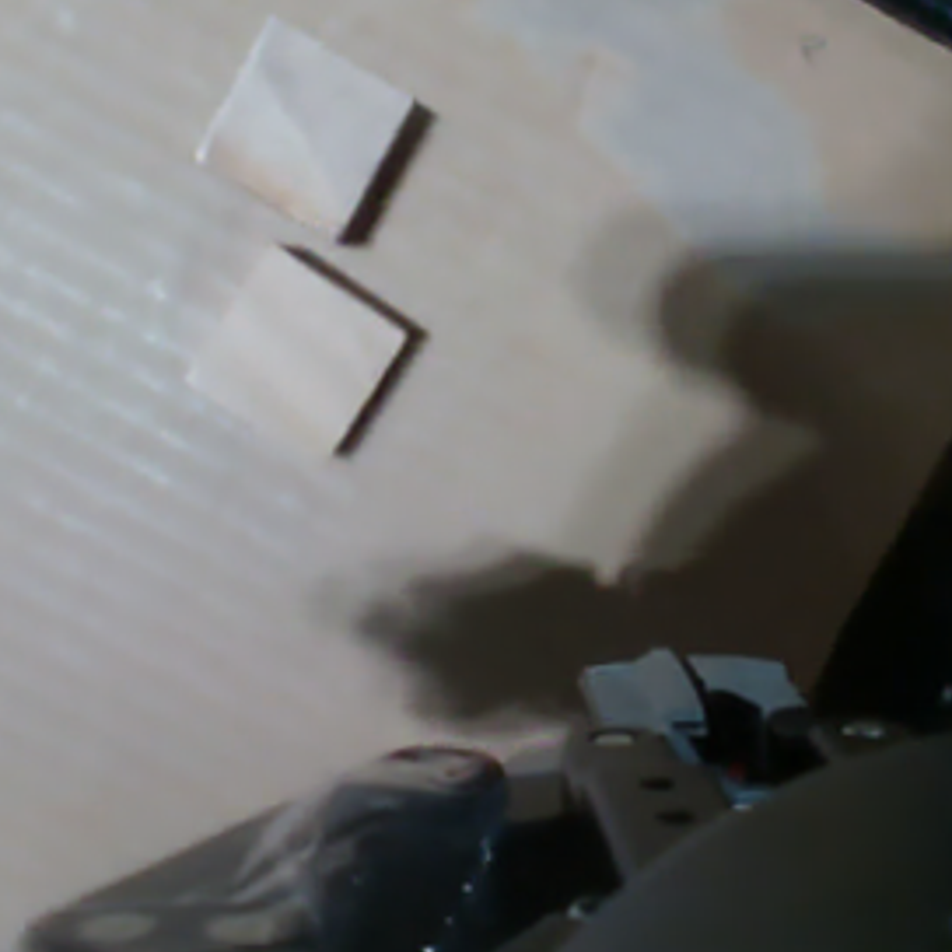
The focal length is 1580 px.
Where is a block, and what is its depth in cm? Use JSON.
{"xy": [306, 127], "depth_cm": 28.0}
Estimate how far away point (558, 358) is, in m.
0.32
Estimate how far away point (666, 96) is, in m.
0.31
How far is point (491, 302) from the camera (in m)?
0.31
